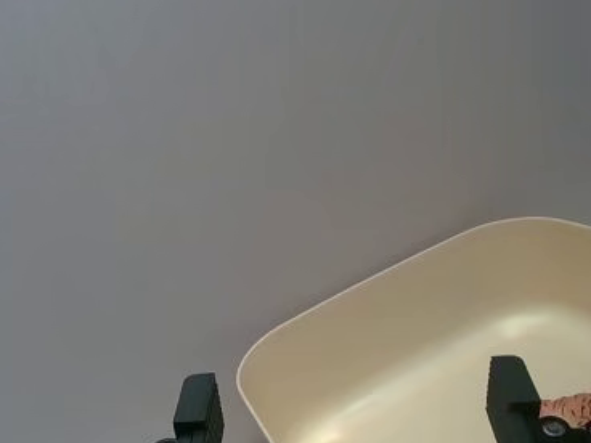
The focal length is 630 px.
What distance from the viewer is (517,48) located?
448 millimetres

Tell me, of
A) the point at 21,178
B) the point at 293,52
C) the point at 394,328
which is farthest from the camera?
the point at 394,328

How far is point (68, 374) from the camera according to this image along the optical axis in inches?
13.75

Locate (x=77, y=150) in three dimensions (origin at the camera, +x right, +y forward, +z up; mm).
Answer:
(-110, 328, 36)

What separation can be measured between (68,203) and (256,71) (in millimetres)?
125

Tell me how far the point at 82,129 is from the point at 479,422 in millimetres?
277

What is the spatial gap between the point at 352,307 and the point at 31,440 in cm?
20.4

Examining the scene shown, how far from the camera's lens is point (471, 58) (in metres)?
0.431

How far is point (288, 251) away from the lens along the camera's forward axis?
398mm

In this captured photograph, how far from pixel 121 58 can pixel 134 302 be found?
13.1 cm

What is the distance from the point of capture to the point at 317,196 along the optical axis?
0.398m

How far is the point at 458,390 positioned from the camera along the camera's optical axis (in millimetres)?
399

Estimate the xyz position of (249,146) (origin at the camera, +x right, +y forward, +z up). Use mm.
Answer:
(-26, 371, 43)

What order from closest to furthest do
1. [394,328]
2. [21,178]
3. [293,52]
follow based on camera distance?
1. [21,178]
2. [293,52]
3. [394,328]

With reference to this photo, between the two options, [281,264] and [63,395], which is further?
[281,264]

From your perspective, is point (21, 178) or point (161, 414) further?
point (161, 414)

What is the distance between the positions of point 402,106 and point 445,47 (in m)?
0.050

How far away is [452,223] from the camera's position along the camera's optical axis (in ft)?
1.489

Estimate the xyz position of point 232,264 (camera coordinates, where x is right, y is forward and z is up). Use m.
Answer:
(-0.038, 0.381, -0.026)

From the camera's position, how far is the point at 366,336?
1.356 feet

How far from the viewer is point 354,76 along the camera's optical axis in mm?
392

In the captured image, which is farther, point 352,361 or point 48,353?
point 352,361

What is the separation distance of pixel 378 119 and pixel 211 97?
11.2cm
